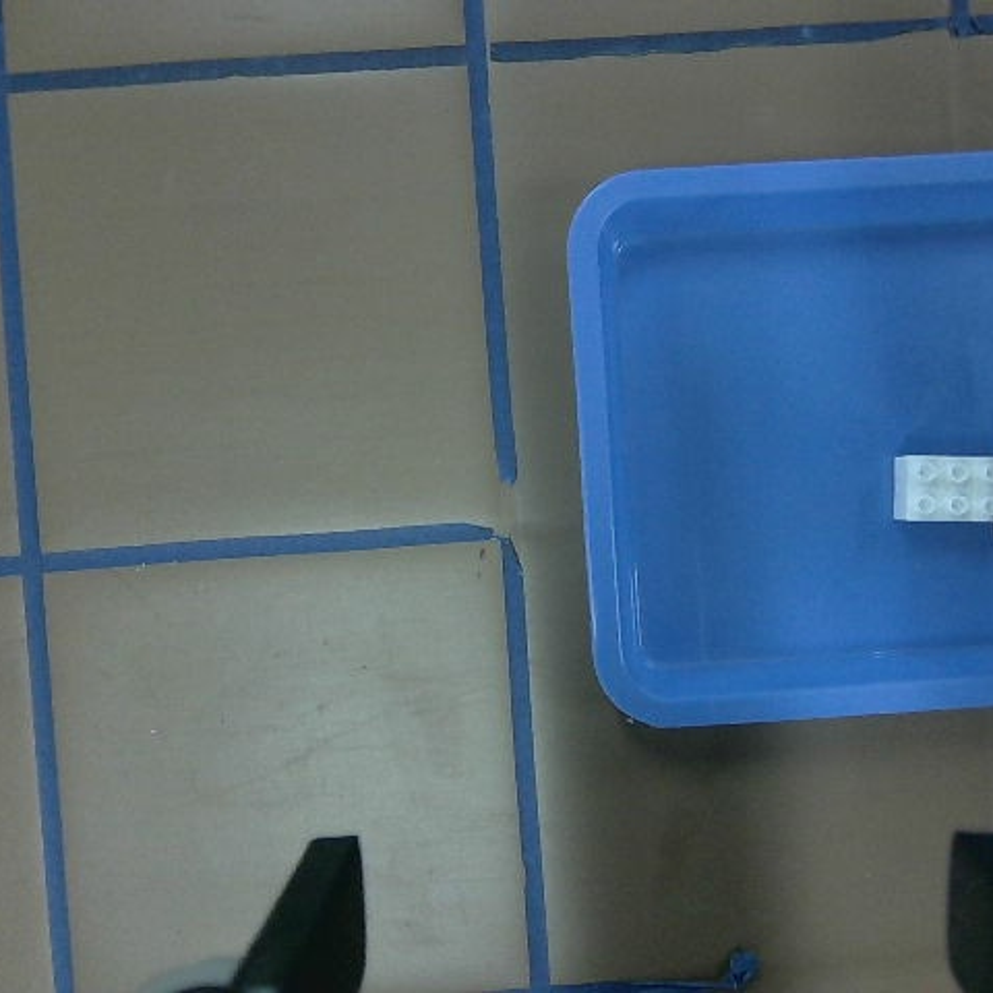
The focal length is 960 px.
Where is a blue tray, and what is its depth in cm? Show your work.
Location: (791, 325)
Opposite edges: (902, 159), (931, 708)
Span in pixels = sqrt((931 - 902)^2 + (708 - 159)^2) = 550 px
Actual span ≈ 26.5 cm
Distance from the camera = focal length * actual span / span in pixels = 960 * 26.5 / 550 = 46.3 cm
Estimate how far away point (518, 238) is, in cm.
49.0
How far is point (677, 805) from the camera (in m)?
0.493
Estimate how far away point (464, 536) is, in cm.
49.1
